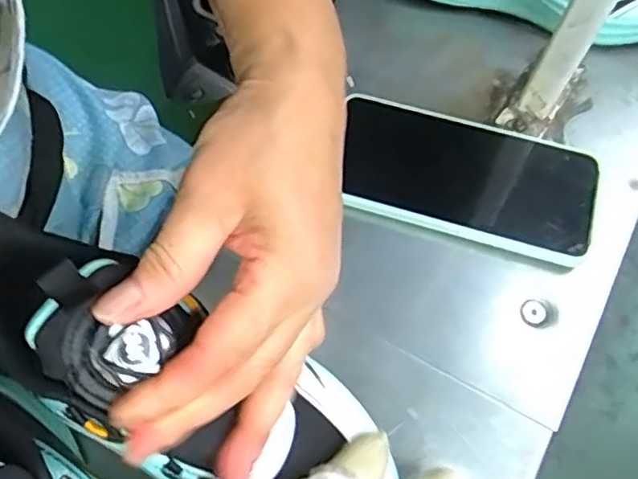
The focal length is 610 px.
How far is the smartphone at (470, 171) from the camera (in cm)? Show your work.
Opposite edges: (345, 145), (594, 215)
Actual size across the line of sight ≈ 15.6 cm
Size in the image = sqrt((594 - 345)^2 + (215 - 145)^2) = 259 px
Distance = focal length * actual size / size in the image = 610 * 15.6 / 259 = 36.7 cm
